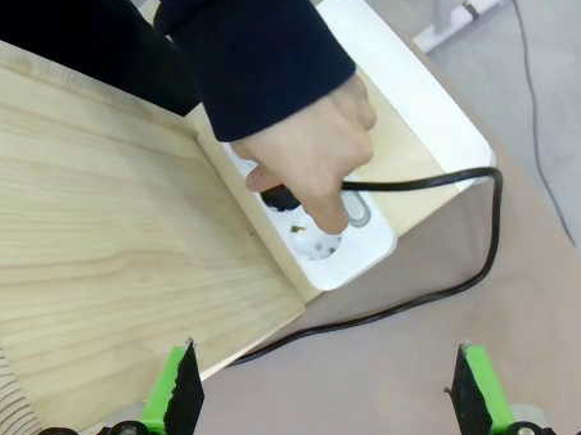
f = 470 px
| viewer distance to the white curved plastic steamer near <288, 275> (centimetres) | not in this picture |
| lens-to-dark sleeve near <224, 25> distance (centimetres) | 21.2 |
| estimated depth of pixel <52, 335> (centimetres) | 13.9 |
